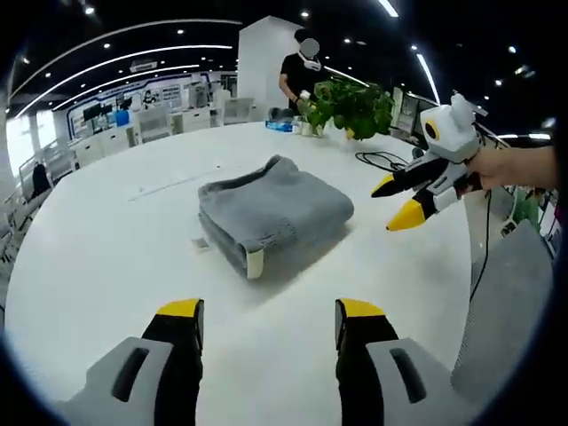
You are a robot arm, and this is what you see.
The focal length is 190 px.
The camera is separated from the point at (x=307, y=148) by 0.635 metres.
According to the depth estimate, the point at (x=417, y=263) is 0.226 metres from the camera.
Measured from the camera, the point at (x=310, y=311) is 0.173 metres away.
